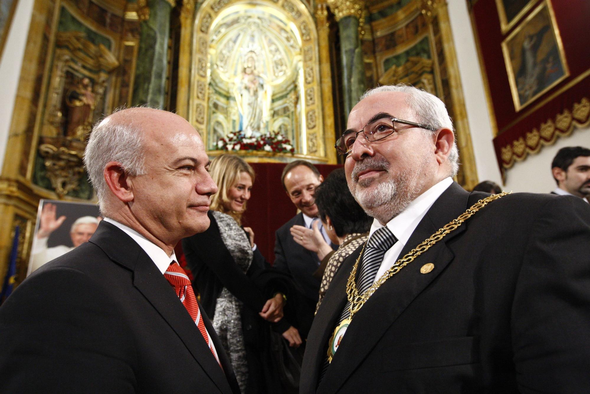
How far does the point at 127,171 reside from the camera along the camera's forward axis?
119cm

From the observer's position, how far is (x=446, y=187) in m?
1.21

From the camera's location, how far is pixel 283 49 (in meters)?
11.6

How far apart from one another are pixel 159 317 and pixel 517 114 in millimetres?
6726

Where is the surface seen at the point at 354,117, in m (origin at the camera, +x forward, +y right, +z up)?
(1.41, 0.20, 0.27)

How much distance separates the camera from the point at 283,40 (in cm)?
1142

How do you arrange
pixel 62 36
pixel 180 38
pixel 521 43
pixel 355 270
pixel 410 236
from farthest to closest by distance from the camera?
1. pixel 180 38
2. pixel 62 36
3. pixel 521 43
4. pixel 355 270
5. pixel 410 236

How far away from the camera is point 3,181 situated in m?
5.95

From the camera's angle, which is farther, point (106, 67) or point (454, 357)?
point (106, 67)

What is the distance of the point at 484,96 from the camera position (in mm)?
7289

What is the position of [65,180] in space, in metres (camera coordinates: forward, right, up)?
(7.23, -4.03, 0.28)

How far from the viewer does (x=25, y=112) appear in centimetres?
645

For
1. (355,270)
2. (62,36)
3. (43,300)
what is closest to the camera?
(43,300)

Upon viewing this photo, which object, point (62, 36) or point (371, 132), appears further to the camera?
point (62, 36)

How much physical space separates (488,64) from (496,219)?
7.24 meters

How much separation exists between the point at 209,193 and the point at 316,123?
8.72 m

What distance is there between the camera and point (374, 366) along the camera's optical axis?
0.92 m

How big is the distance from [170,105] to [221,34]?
3.00 meters

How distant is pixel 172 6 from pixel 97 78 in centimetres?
249

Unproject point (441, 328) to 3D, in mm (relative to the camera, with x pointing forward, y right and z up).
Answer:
(884, 315, -281)

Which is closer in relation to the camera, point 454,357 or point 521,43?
point 454,357

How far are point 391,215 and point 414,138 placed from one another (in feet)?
0.85

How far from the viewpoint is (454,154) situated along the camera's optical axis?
4.54ft
